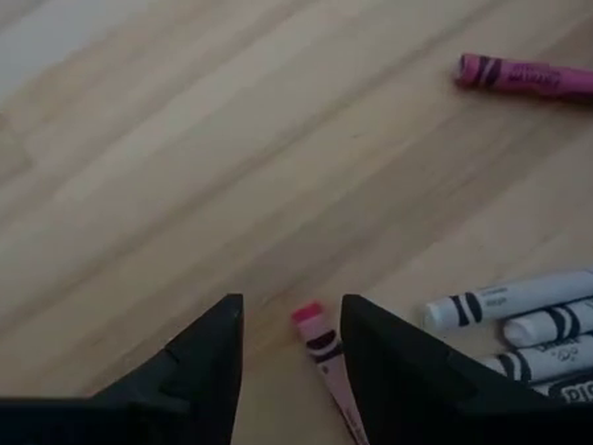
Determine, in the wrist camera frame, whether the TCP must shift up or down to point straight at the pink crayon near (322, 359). down
